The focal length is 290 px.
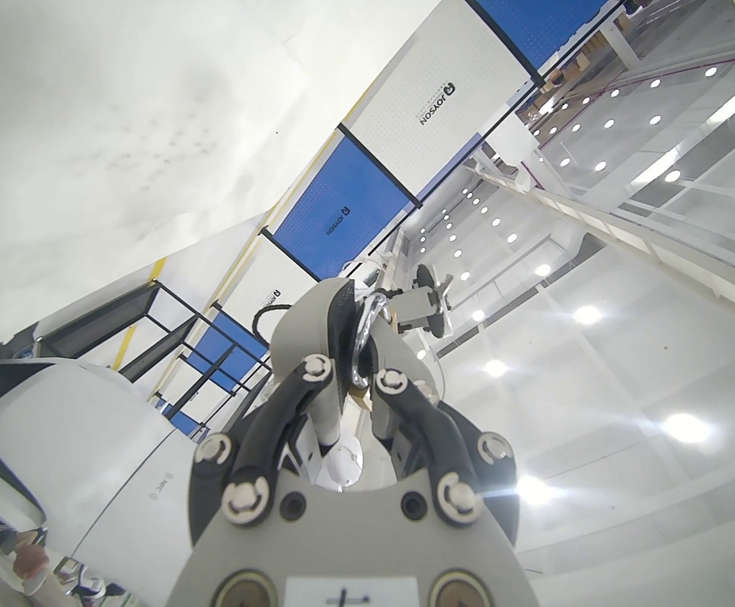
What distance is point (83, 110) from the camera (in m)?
0.140

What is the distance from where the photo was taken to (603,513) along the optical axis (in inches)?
221.87

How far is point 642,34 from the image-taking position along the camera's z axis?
8830 millimetres

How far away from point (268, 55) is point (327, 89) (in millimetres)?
187

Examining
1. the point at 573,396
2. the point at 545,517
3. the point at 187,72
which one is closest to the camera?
the point at 187,72

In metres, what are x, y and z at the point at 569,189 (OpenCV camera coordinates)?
(6.801, -3.845, 9.570)

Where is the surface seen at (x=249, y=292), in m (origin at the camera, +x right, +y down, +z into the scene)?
(-1.904, -0.183, 4.567)

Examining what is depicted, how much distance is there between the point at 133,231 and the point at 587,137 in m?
13.927

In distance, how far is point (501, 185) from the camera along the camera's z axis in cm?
1132.3

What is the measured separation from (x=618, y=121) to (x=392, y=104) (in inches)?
450.28

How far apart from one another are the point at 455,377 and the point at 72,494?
9.685m

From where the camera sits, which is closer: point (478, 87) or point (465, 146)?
point (478, 87)

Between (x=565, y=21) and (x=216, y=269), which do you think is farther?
(x=216, y=269)

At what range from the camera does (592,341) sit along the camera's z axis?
7302 mm

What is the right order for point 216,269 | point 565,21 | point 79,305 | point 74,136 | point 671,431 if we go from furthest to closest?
point 671,431 > point 216,269 > point 565,21 > point 79,305 > point 74,136

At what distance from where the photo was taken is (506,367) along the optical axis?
846.3 centimetres

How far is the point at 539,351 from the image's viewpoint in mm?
8091

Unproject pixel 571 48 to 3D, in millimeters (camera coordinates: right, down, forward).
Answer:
(1654, -2062, 2184)

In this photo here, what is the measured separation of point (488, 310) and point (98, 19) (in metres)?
10.480

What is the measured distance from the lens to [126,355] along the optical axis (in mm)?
2819

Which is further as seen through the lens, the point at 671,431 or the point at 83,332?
the point at 671,431

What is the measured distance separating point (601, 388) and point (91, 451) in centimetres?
885.7

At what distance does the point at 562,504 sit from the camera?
242.96 inches
